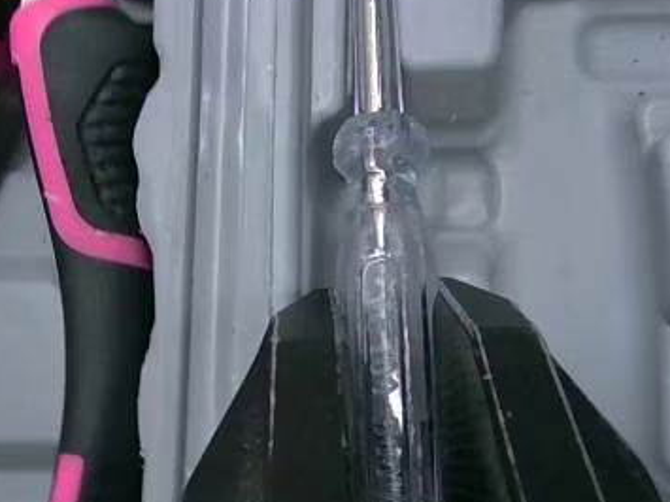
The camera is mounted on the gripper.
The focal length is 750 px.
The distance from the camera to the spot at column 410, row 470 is 8.8 centimeters.
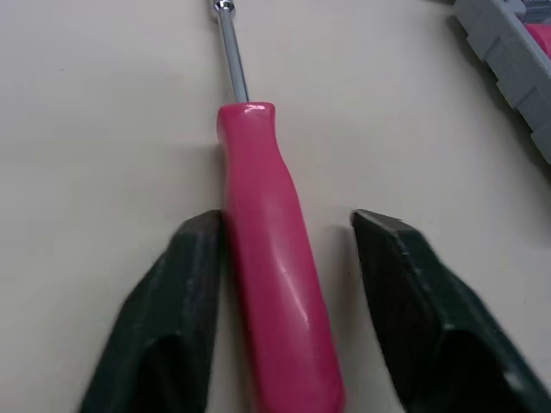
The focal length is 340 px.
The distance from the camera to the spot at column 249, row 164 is 9.6 centimeters.
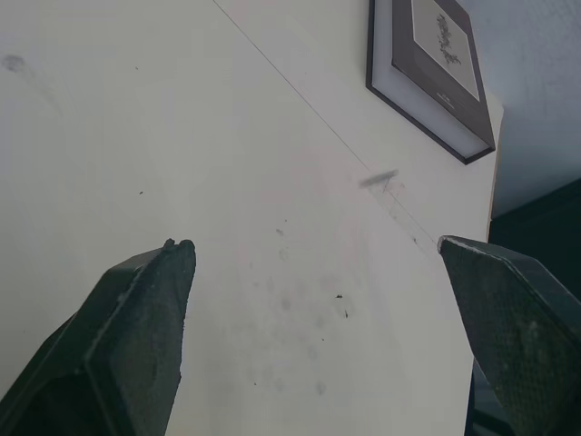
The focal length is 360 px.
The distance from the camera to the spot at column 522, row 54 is 54.7 centimeters.
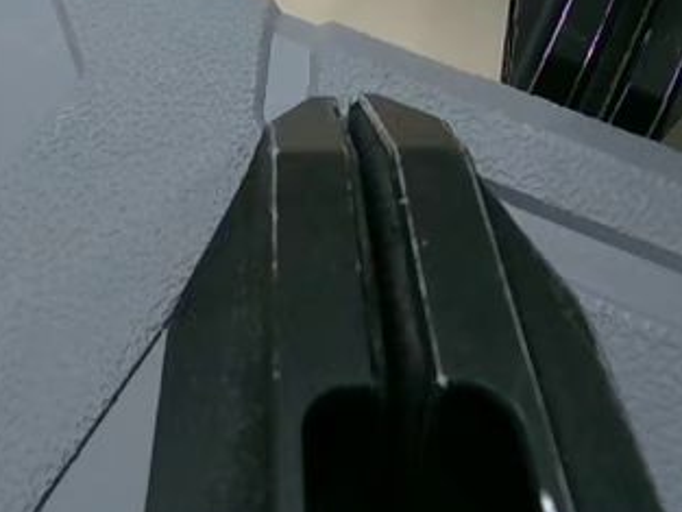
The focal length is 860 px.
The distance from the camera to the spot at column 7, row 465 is 8.0 centimeters.
